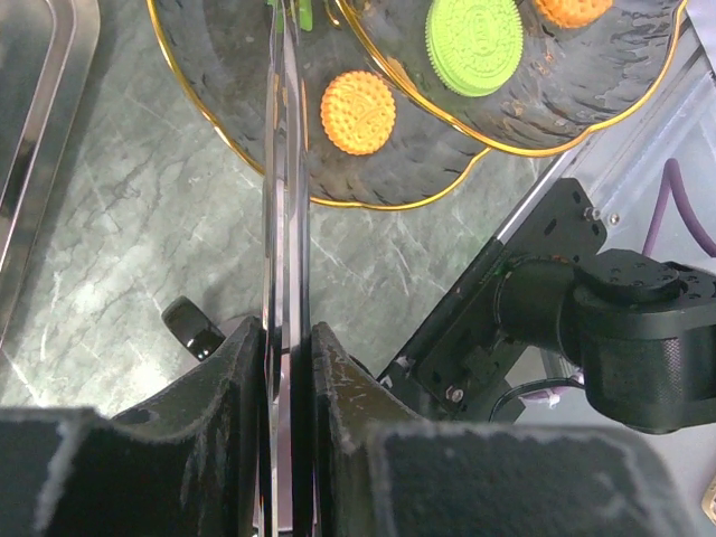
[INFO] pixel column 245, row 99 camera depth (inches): 10
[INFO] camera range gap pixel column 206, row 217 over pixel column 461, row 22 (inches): 3
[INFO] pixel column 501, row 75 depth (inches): 8
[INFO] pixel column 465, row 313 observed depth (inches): 14
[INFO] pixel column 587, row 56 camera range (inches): 8
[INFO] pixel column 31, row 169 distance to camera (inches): 9
